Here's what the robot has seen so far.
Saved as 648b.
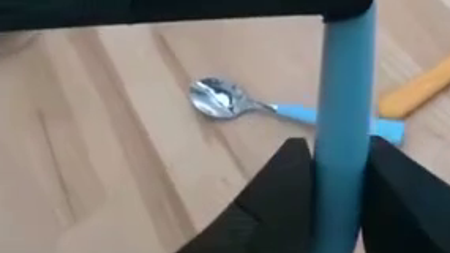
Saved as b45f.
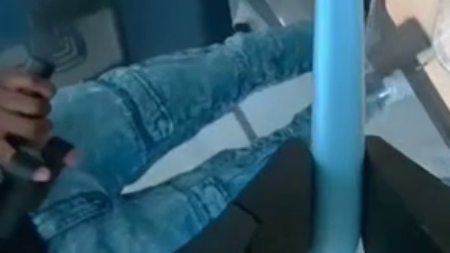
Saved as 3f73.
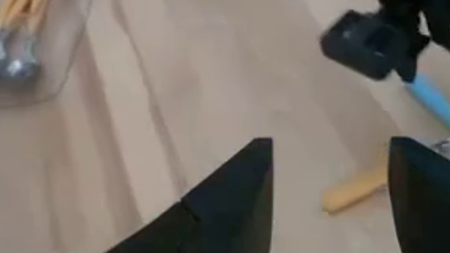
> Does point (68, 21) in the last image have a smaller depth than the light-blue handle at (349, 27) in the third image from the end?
nope
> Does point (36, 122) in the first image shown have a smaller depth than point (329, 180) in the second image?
nope
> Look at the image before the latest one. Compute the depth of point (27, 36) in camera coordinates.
1428mm
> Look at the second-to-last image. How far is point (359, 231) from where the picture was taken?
94mm
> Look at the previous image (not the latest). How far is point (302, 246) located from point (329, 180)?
27mm
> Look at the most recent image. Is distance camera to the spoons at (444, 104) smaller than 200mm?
nope
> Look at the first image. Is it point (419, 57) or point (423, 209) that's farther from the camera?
point (419, 57)
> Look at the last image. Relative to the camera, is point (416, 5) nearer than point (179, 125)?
yep
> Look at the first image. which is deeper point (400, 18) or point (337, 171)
point (400, 18)
